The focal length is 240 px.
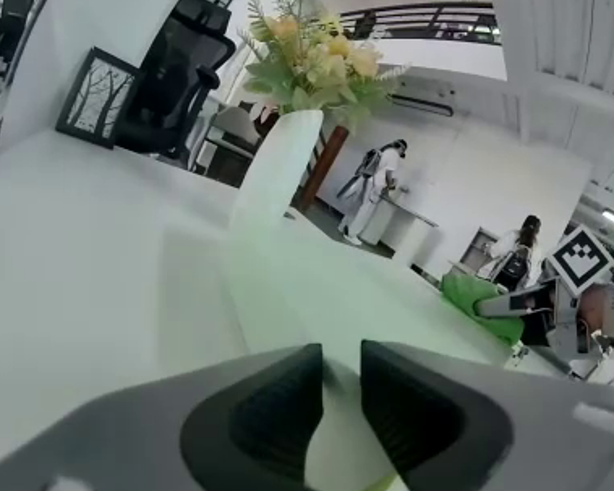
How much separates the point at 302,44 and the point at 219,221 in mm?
258

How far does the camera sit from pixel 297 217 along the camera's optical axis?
2.022 feet

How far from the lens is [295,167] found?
31.8cm

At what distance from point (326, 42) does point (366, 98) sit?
8.7 centimetres

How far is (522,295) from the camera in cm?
24.3

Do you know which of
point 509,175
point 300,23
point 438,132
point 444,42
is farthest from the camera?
point 438,132

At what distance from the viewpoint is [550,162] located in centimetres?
208.6

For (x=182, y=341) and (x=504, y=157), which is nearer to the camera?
(x=182, y=341)

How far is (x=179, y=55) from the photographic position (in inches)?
37.57

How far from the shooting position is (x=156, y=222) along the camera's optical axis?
0.847ft

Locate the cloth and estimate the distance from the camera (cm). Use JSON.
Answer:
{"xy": [464, 292], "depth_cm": 32.1}

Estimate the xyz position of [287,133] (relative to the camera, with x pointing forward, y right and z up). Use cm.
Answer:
(29.5, -2.7, 14.3)

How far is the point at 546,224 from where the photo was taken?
214.2cm

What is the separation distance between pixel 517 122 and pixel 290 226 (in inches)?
140.09

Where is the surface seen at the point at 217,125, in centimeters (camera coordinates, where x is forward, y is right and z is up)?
(208.0, -84.8, 109.1)

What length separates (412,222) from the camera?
10.626 ft

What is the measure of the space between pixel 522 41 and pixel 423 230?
234.0 cm

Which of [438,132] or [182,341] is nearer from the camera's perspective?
[182,341]
